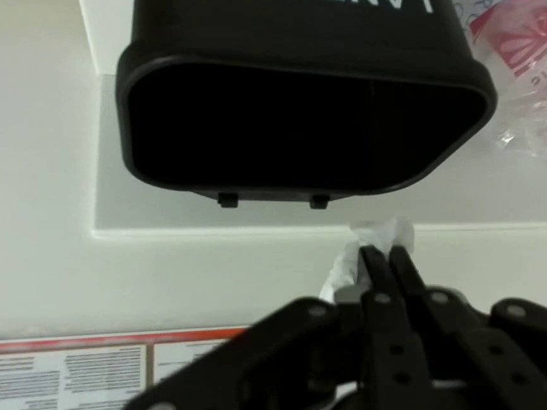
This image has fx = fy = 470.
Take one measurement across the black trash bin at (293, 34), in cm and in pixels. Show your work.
Actual size ≈ 18.5 cm
Edges: (116, 102), (497, 102)
Apparent size = 497 - 116 = 381 px
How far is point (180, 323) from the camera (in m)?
0.374
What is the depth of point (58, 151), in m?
0.380
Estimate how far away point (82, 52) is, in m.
0.398
